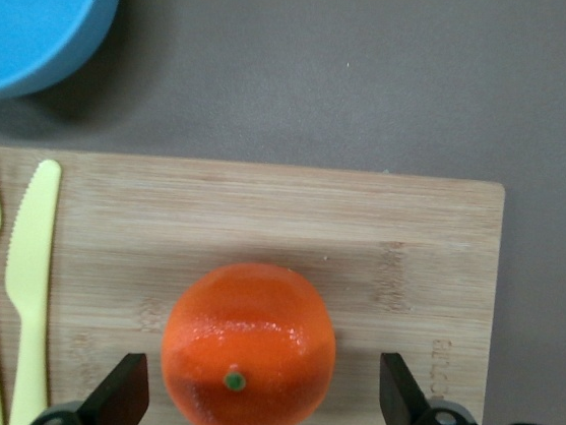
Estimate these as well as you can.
I'd like the distance from the camera to pixel (349, 3). Give it in cm.
=> about 21.2 centimetres
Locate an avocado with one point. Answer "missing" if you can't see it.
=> missing
